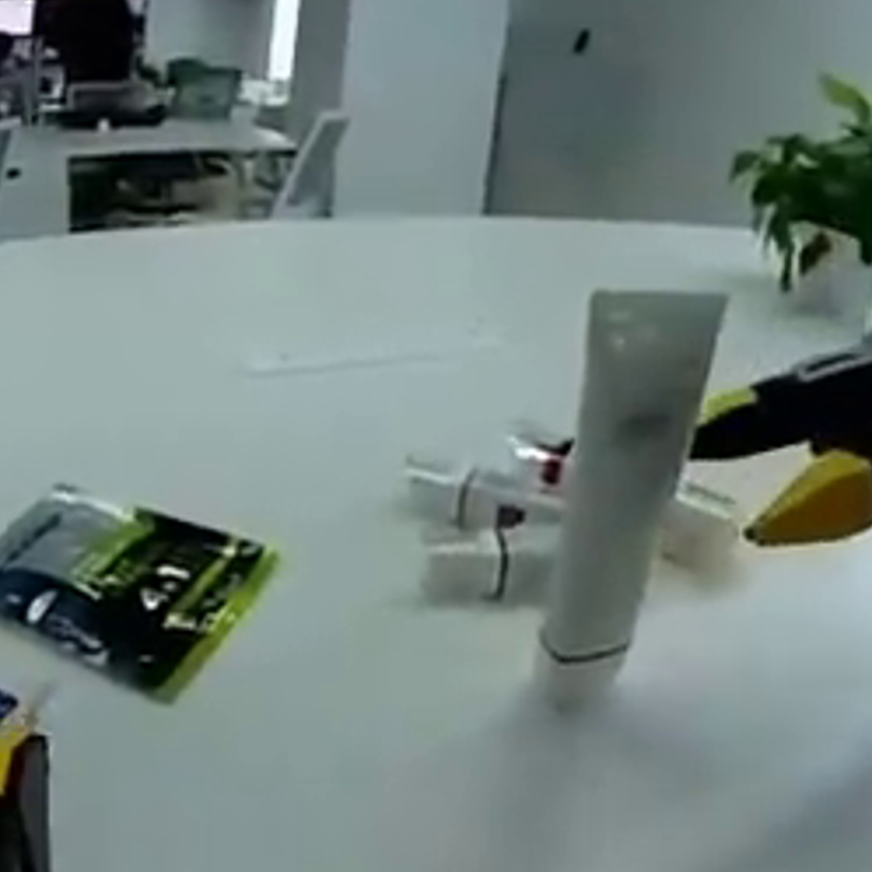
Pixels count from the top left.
Q1. Taking x to grow rightward, would the offset dx = x_object - x_centre for the tall white tube be negative or positive?
A1. positive

Q2. If things can only be pushed leftward in the camera's view, which of the potted plant or the tall white tube should be pushed to widen the gap between them?
A2. the tall white tube

Q3. Which way, right or left, should the potted plant be pushed, as seen from the camera, to bring it to the middle of the picture?
A3. left

